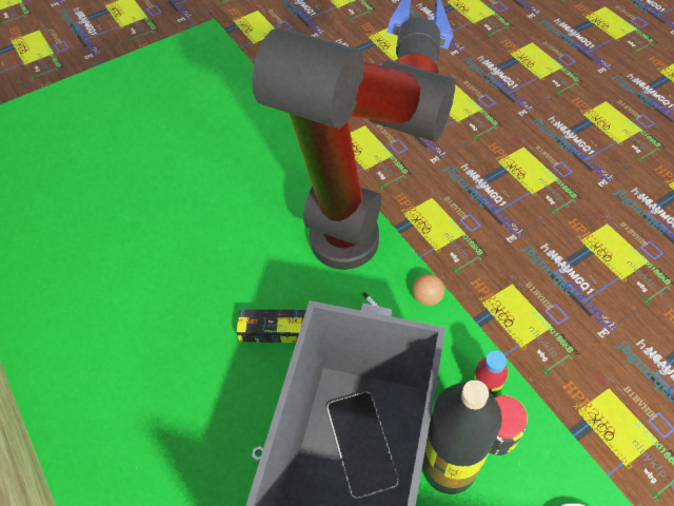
Query: Of the two, the ball near (429,290) and the bottle near (460,435), which is closest to the camera?
Result: bottle
Query: Would you say the surface at (437,287) sits under 3 meters away from the camera? Yes or no?
Result: yes
Query: Checking: how far is the bottle near (460,435) from the ball near (429,290), in m?
Result: 0.377
Query: Compute the depth of the phone near (362,445) in camera coordinates. I need it in m.
Result: 1.030
Query: Judging by depth only, is the surface at (235,320) nearer to the viewer than the surface at (638,345)? Yes or no?
Result: yes
Query: Tell me whether the surface at (113,453) is closer to the camera than the surface at (282,55). Yes or no?
Result: no
Query: Say which is more distant from the camera: the surface at (400,215) or the surface at (349,376).
Result: surface at (400,215)
Query: Measure how far the phone near (362,445) and the surface at (638,345) are from each other. I need it in m.
Result: 1.099
